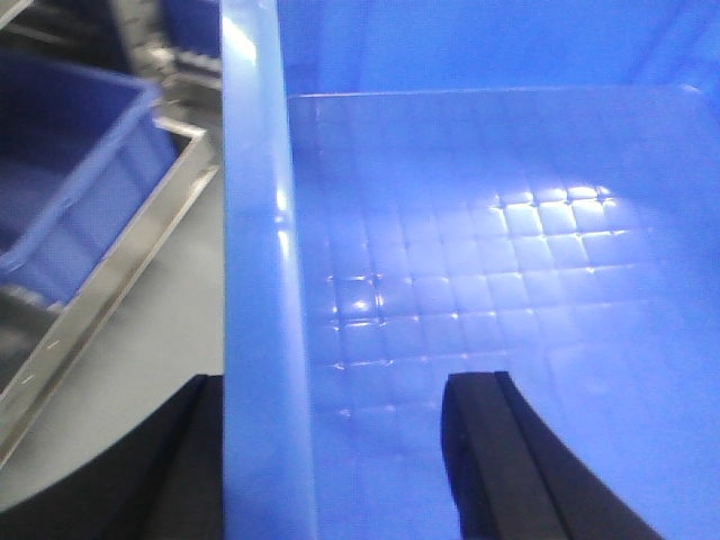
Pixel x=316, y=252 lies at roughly 300 mm from the camera.
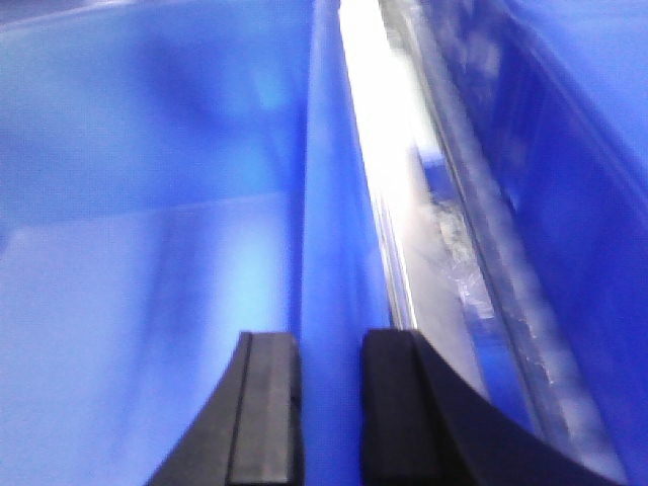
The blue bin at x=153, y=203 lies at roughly 392 mm from the camera.
